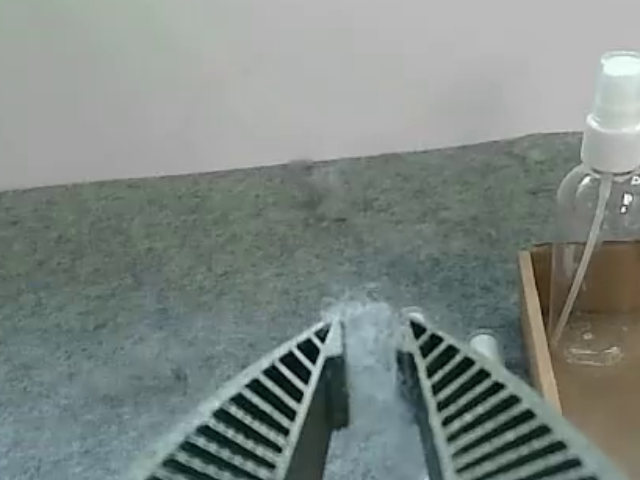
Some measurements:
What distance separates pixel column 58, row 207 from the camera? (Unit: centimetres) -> 47.9cm
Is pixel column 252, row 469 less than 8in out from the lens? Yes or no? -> yes
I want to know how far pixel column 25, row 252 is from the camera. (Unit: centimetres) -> 44.1cm
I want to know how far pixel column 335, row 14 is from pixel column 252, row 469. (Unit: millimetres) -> 385mm
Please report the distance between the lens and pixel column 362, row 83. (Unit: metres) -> 0.464m
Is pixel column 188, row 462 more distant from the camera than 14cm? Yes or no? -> no
